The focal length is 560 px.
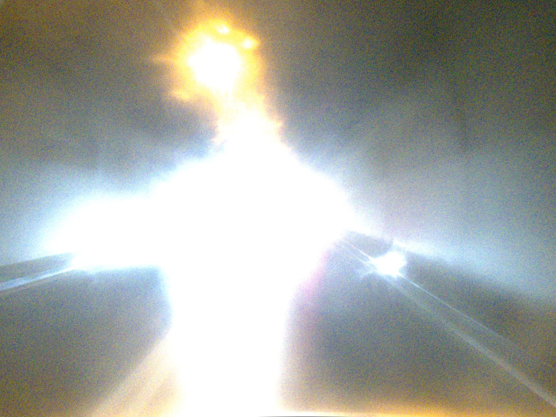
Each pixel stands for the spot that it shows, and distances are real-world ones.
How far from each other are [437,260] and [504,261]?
4.03 meters

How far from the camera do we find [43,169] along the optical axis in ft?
50.1

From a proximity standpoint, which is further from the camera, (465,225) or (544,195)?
(465,225)

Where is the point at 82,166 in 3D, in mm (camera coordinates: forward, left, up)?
(17644, 6048, 1228)

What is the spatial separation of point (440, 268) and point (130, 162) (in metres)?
14.5

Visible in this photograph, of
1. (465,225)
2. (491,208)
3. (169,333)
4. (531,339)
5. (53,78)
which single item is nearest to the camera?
(531,339)

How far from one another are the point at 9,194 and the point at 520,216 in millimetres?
11147

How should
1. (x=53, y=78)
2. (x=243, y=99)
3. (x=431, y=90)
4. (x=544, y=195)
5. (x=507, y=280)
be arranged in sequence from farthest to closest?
(x=243, y=99), (x=53, y=78), (x=431, y=90), (x=507, y=280), (x=544, y=195)

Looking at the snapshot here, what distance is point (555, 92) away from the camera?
8.00 m

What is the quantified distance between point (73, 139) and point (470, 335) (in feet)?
44.6

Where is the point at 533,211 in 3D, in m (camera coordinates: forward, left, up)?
(8.91, -4.14, -0.04)

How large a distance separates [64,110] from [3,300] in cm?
759

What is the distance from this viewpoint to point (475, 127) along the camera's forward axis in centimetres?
1162

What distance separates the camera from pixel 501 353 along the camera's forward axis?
6.13m

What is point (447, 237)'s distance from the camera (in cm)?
1307

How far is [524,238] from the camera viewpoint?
901 centimetres

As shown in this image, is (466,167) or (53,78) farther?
(53,78)

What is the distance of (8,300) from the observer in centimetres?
958

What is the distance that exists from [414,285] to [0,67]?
9.55 meters

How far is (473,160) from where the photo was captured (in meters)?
11.8

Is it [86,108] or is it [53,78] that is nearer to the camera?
[53,78]

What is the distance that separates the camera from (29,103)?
44.7 ft

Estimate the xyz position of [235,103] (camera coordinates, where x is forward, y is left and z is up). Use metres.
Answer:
(19.26, 1.45, 3.42)
